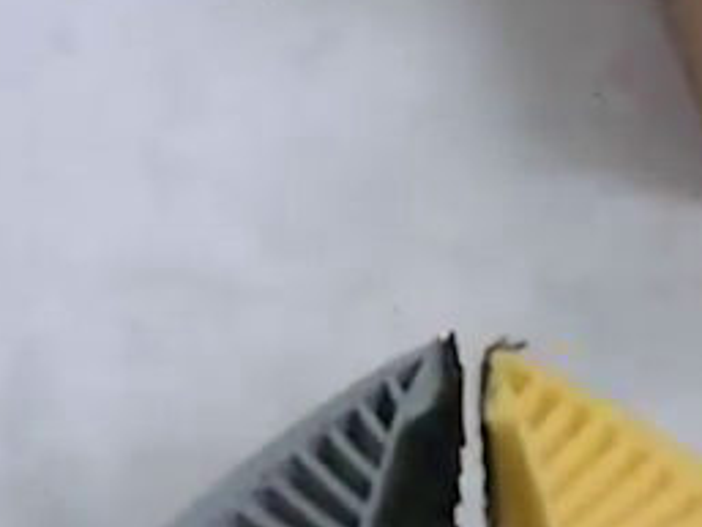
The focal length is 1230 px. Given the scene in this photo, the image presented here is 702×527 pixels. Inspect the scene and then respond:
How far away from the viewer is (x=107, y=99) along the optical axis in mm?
247

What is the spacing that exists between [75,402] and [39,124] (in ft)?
0.20

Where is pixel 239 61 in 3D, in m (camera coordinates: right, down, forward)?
(-0.022, -0.040, 0.246)

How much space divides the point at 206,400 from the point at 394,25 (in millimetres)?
82

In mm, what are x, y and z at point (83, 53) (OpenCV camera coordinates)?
(-53, -42, 254)

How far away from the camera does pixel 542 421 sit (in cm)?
12.1

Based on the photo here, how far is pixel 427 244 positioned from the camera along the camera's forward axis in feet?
0.72

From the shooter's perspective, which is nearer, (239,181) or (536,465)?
(536,465)

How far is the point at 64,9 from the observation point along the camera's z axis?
260mm

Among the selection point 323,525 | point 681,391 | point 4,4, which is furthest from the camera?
point 4,4

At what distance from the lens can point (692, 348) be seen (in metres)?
0.20

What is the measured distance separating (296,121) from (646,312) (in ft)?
0.25

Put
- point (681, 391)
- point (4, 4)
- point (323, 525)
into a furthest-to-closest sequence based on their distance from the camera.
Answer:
point (4, 4), point (681, 391), point (323, 525)

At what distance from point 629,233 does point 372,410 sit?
0.10 m

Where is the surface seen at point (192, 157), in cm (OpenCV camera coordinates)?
(-2.9, -2.0, 23.7)

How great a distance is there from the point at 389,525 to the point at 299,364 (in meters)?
0.10

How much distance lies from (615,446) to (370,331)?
99 mm

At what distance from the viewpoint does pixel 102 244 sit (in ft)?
0.76

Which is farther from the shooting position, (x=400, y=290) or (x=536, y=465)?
(x=400, y=290)

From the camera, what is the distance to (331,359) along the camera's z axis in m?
0.21

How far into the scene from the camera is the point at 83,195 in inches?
9.32

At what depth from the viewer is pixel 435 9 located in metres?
0.24
